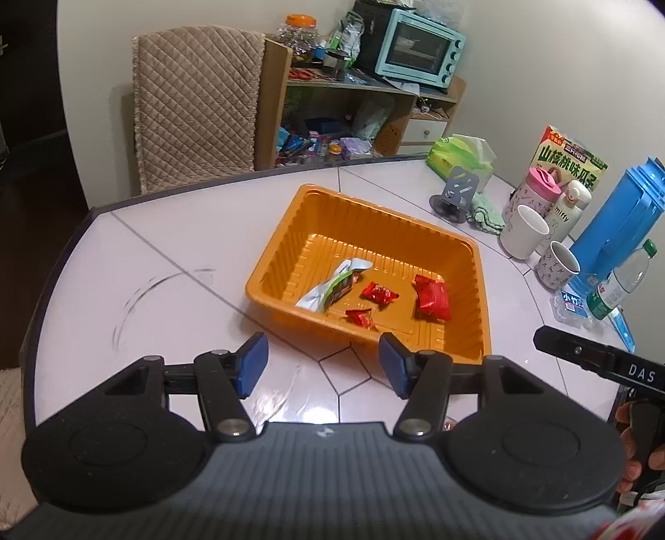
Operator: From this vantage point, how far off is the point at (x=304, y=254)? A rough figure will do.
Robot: 43 cm
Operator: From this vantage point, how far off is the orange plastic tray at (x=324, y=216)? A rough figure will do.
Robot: 44 cm
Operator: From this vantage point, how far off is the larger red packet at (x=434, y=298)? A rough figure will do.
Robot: 38 cm
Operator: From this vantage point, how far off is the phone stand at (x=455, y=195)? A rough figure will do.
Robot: 54 cm
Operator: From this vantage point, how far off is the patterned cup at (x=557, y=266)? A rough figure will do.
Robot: 46 cm
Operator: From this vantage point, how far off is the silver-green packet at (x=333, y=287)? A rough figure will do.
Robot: 36 cm
